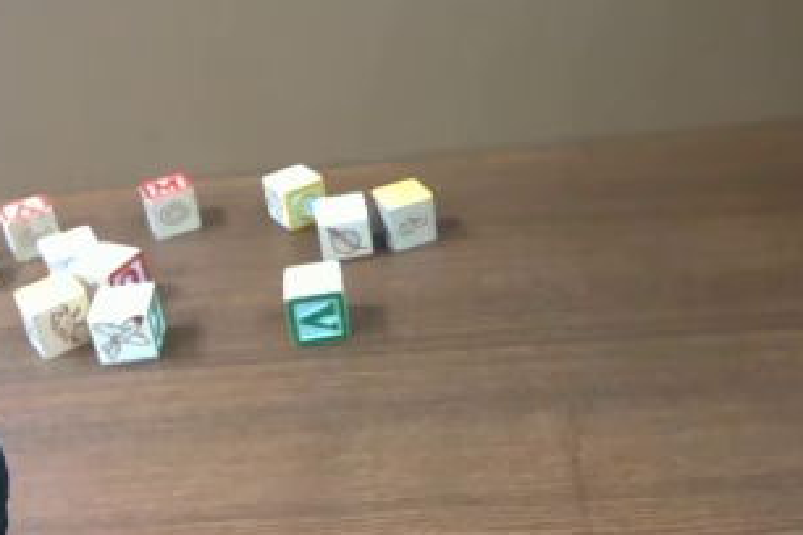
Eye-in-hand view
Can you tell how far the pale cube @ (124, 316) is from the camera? It's 43.3 centimetres away.
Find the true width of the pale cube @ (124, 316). 3.6 centimetres wide.
